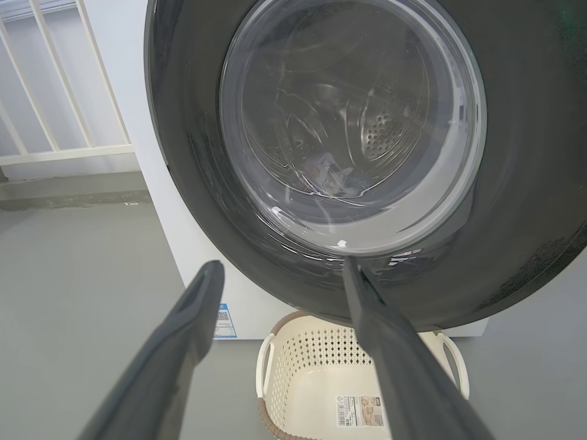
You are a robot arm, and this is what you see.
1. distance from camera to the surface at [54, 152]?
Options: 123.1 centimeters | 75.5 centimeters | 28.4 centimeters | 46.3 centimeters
123.1 centimeters
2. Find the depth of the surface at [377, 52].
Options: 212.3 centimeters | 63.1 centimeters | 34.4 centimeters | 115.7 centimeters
34.4 centimeters
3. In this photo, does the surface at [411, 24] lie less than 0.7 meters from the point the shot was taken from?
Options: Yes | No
Yes
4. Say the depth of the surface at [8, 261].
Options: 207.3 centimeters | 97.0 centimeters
97.0 centimeters
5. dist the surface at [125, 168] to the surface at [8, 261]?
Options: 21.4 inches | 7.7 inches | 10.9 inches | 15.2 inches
21.4 inches
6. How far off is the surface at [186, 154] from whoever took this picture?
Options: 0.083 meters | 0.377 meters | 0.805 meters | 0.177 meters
0.377 meters
